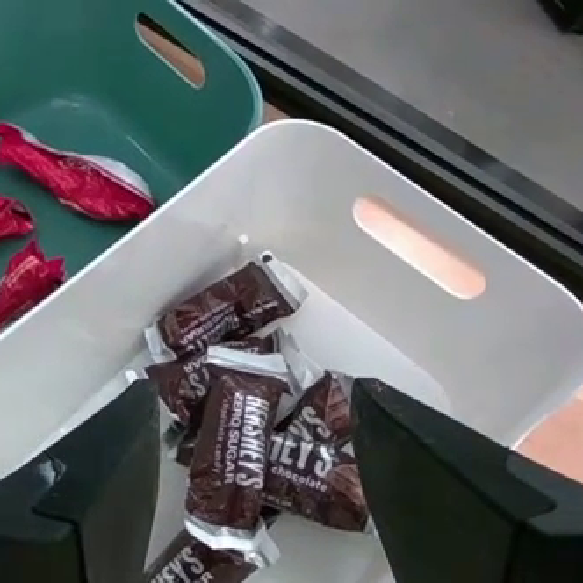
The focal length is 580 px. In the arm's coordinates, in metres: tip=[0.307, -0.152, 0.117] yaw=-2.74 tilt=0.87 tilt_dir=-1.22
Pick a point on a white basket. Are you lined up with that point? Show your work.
White basket: pixel (503, 334)
Going straight down, the gripper lands at: (231, 506)
Error right in the image ≈ 0.096 m
Error up in the image ≈ 0.057 m
Image right, in the arm's axes = (cos(yaw), sin(yaw)) = (cos(-2.74), sin(-2.74)) = (-0.920, -0.391)
Image up, in the arm's axes = (-sin(yaw), cos(yaw)) = (0.391, -0.920)
Move = error right × image right + error up × image up = 0.096 × (-0.920, -0.391) + 0.057 × (0.391, -0.920) = (-0.066, -0.090) m
Target = tip + move = (0.307, -0.152) + (-0.066, -0.090) = (0.241, -0.242) m
Distance to move = √((-0.066)² + (-0.090)²) = 0.112 m
Lined up (within 0.02 m)? 0.112 ≥ 0.02, so no
